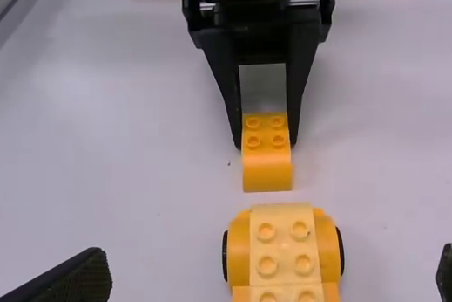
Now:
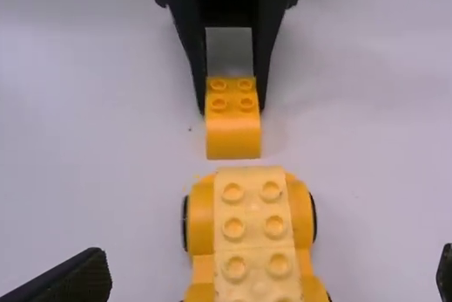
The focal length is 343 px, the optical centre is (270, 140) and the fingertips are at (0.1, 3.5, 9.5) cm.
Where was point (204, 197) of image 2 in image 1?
[241, 234]
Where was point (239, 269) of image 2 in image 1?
out of view
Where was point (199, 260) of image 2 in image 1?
[238, 290]
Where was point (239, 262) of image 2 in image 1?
[271, 297]
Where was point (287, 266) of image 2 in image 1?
out of view
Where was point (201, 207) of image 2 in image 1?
[238, 243]
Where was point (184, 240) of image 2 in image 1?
[224, 270]
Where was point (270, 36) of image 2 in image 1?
[300, 77]
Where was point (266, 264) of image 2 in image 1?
[296, 300]
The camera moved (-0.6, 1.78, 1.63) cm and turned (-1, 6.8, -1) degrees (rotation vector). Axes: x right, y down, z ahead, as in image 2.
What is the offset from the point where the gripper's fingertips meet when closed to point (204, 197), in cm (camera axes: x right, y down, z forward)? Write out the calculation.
Match in image 1: (241, 234)
Lens distortion: small
With the camera's turn undone = (241, 234) rotated by (1, -6.8, 1) degrees = (198, 228)
Disparity in y = 228 - 197 = 31 px
Pixels from centre = 228 - 140 = 88 px
Depth = (focal length * move down - pixels from centre * move ahead) / disparity = (343 * 1.78 - 88 * 1.63) / 31 = (610.54 - 143.44) / 31 = 467.1 / 31 = 15.1 cm
Right of the camera = (x - centre x) * depth / focal length = (204 - 270) * 15.1 / 343 = -2.9 cm
Down from the camera = (y - centre y) * depth / focal length = (197 - 140) * 15.1 / 343 = 2.5 cm
From the fingertips = (right, down, depth) - fingertips = (-2.9, 2.5, 15.1) - (0.1, 3.5, 9.5) = (-3.0, -1.0, 5.6) cm
Between the fingers? no
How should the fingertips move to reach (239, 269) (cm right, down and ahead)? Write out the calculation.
Match in image 1: out of view, so can't triangulate
Depth by eye ~ 12.3 cm
Right of the camera = (x - centre x) * depth / focal length = (239 - 270) * 12.3 / 343 = -1.1 cm
Down from the camera = (y - centre y) * depth / focal length = (269 - 140) * 12.3 / 343 = 4.6 cm
From the fingertips = (right, down, depth) - fingertips = (-1.1, 4.6, 12.3) - (0.1, 3.5, 9.5) = (-1.2, 1.1, 2.8) cm
Between the fingers? no
